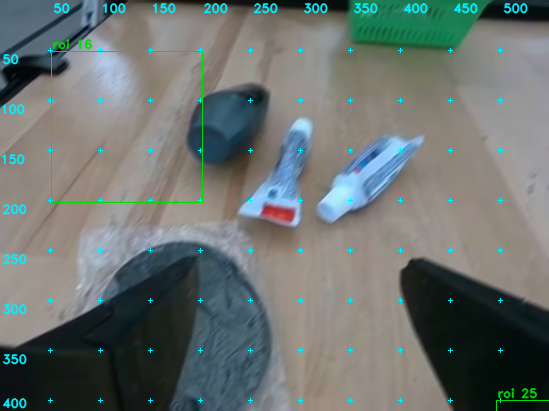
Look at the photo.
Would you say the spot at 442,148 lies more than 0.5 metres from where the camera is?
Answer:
nope
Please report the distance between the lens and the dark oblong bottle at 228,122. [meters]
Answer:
0.245 metres
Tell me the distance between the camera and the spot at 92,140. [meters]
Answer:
0.284 metres
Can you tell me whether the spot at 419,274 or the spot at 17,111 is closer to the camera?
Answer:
the spot at 419,274
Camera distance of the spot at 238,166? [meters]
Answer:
0.269 metres
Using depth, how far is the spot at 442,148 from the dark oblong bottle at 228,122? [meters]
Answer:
0.170 metres
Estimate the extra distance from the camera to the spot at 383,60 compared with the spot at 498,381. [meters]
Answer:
0.336 metres
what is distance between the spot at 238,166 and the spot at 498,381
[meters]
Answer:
0.220 metres
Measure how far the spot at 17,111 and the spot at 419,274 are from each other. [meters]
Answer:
0.351 metres
